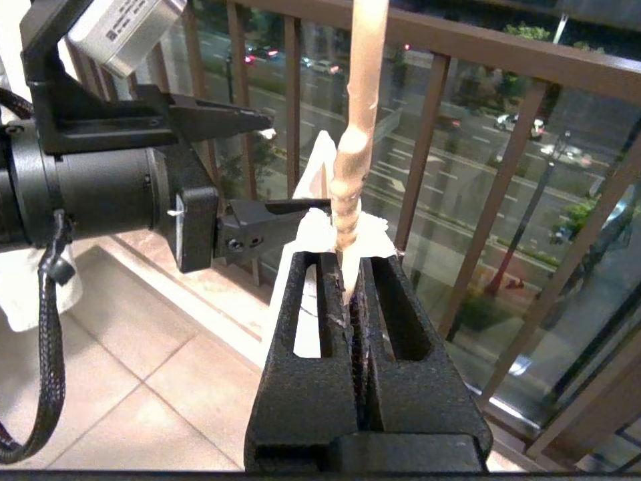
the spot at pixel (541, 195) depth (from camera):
61.8 cm
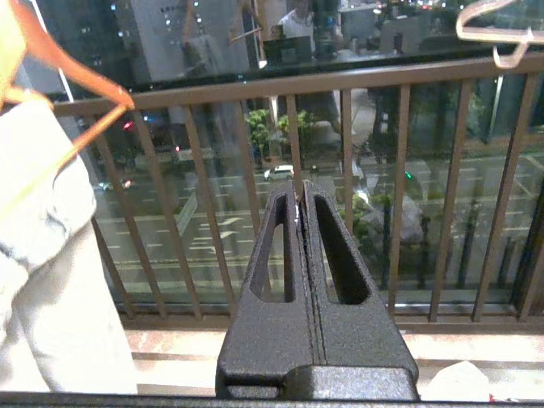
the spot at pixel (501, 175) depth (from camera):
93.7 cm
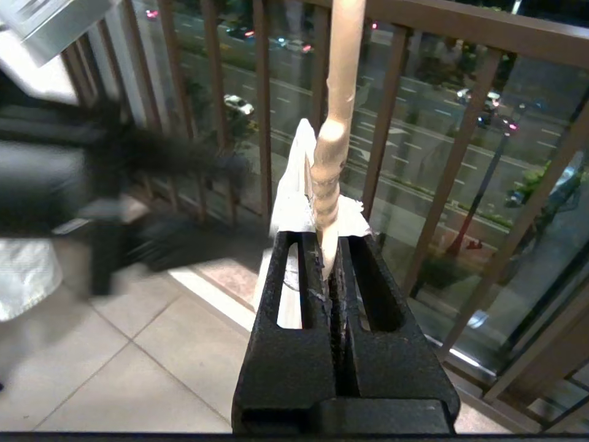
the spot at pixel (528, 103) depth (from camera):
52.9 cm
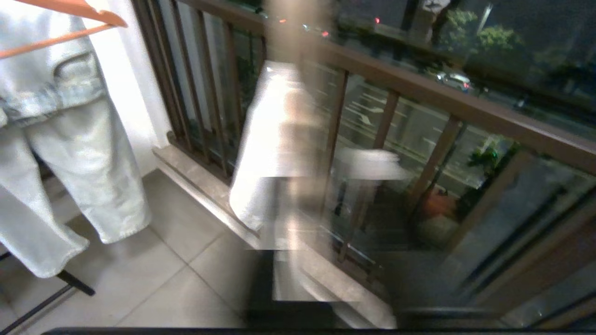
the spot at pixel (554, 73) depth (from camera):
47.2 cm
